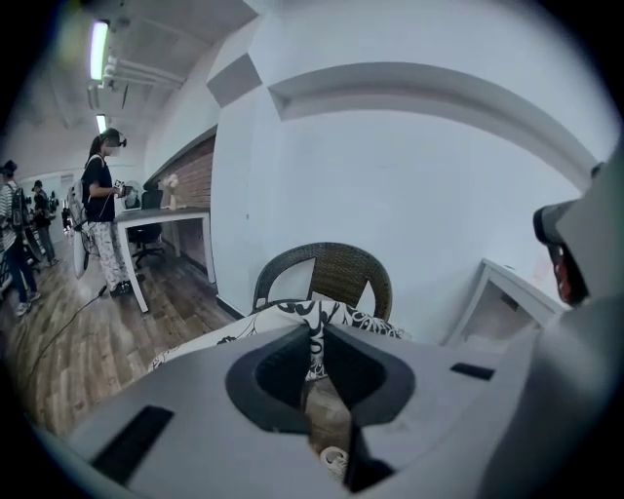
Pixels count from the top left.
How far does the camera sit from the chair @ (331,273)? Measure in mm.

Approximately 704 mm.

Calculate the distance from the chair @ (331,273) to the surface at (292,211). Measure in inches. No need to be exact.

Approximately 16 in.

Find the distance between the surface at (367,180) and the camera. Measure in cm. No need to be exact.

Approximately 61 cm.

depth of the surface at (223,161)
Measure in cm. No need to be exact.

Approximately 72 cm.

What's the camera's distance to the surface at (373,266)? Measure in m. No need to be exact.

Approximately 0.56 m.

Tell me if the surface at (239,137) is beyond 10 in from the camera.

Yes.

